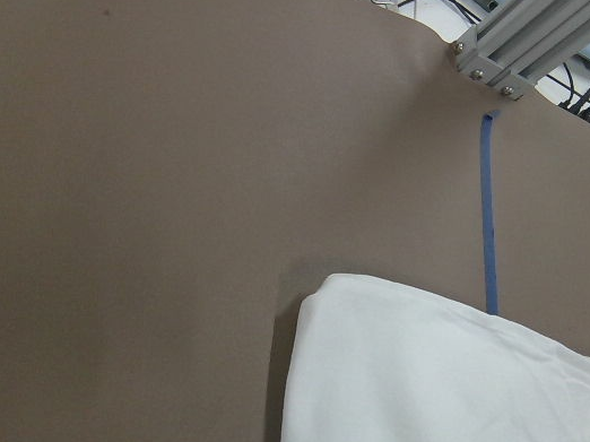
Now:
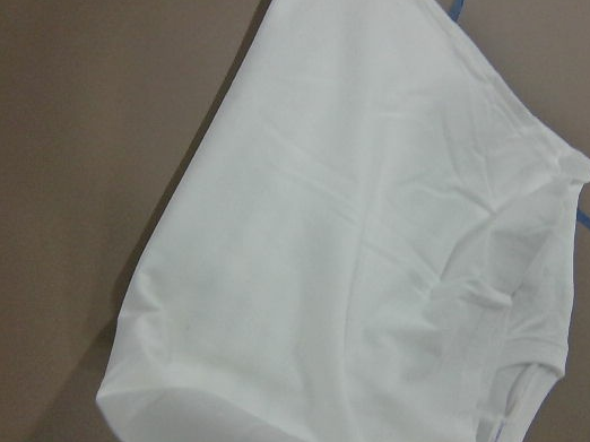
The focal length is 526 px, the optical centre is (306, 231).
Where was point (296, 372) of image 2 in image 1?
out of view
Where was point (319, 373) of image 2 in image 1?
out of view
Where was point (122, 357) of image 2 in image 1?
out of view
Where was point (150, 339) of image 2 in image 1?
out of view
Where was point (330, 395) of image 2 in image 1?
out of view
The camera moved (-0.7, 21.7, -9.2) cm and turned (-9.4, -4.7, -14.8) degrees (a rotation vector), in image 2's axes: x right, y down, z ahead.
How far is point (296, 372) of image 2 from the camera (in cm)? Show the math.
In image 1: out of view, so can't triangulate
Depth by eye ≈ 32.6 cm
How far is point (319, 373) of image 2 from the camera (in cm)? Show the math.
In image 1: out of view, so can't triangulate
Depth by eye ≈ 33.2 cm
